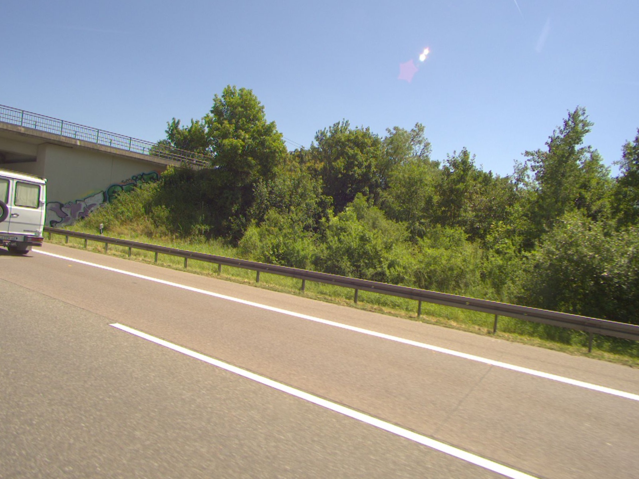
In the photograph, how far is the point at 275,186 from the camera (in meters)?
29.5

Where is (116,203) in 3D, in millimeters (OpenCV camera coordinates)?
(-15243, -2592, 29399)

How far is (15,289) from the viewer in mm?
7593

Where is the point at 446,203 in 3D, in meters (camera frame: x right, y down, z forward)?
(9.00, -2.42, 28.13)

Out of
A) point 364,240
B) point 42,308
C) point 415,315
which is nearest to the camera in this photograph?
point 42,308

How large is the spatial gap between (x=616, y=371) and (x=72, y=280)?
11.8 m

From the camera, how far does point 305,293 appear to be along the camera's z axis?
13515 mm

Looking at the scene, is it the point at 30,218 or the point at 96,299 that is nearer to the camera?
the point at 96,299

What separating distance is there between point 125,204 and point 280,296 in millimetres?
22582

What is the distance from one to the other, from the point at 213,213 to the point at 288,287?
54.6ft

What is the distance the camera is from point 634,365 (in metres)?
7.91

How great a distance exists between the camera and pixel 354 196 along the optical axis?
34.9 meters

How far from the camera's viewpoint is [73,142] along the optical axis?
29.8 meters

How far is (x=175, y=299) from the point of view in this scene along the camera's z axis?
8.84 metres

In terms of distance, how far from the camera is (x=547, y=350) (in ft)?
27.8

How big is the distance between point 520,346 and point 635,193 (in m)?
17.3

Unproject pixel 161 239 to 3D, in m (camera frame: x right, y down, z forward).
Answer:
(-10.82, -0.02, 26.75)

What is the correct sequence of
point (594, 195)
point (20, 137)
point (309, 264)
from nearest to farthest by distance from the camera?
point (309, 264) < point (594, 195) < point (20, 137)

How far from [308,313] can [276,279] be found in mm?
7115

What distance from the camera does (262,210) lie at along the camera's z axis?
95.4 ft

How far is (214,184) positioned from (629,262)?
25.4 meters

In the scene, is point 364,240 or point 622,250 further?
point 364,240
